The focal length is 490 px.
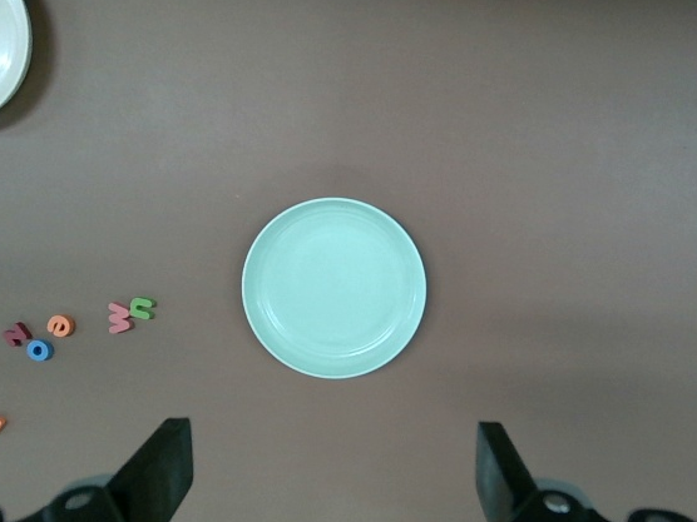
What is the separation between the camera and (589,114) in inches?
19.72

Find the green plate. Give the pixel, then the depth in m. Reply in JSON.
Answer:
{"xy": [334, 286], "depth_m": 0.544}

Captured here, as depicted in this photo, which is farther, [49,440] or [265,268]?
[49,440]

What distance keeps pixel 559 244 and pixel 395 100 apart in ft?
0.782

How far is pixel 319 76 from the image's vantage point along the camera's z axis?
1.702 feet

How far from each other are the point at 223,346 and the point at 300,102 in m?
0.290

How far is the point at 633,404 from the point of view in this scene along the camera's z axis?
53.9 centimetres

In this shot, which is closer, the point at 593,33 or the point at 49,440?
the point at 593,33

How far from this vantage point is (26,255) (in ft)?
1.881

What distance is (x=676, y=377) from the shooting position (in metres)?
0.531

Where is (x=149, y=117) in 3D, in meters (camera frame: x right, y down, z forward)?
(-0.218, -0.159, 0.539)

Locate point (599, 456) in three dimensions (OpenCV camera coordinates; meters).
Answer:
(0.292, 0.228, 0.549)

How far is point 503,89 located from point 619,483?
1.550ft

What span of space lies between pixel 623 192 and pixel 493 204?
0.141 metres

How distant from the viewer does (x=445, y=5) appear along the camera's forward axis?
498 millimetres

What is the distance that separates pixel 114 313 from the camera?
572mm

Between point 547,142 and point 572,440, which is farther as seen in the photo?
point 572,440

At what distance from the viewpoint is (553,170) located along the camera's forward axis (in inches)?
20.16
